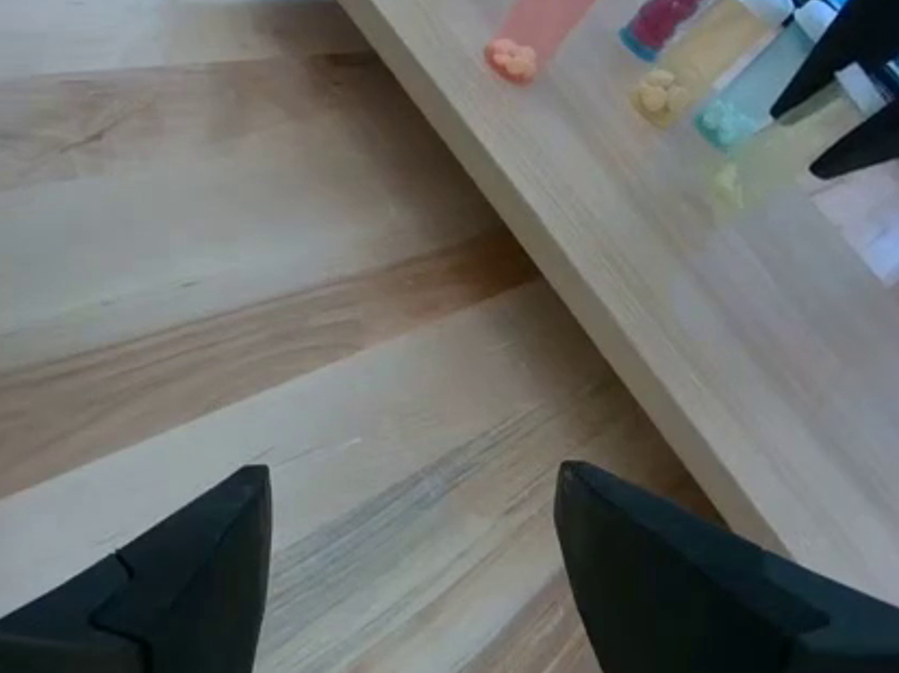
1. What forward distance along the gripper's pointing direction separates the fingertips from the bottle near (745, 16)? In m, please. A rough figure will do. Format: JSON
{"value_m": 0.20}
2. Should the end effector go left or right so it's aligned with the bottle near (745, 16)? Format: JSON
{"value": "right"}
